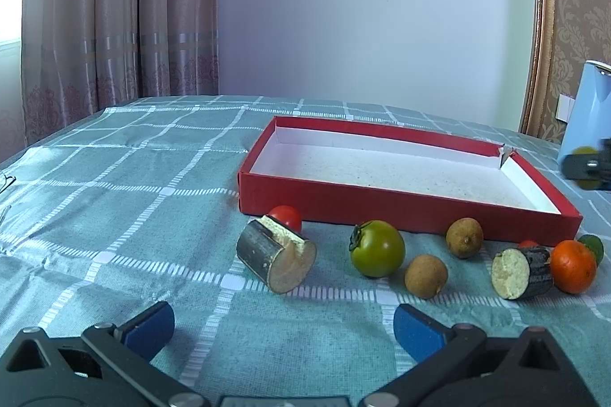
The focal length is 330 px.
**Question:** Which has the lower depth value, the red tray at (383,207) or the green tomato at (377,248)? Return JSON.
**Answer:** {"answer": "green tomato"}

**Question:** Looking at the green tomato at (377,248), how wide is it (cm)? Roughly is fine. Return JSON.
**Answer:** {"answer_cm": 3}

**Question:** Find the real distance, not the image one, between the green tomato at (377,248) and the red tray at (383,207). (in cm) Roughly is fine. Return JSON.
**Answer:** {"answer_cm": 5}

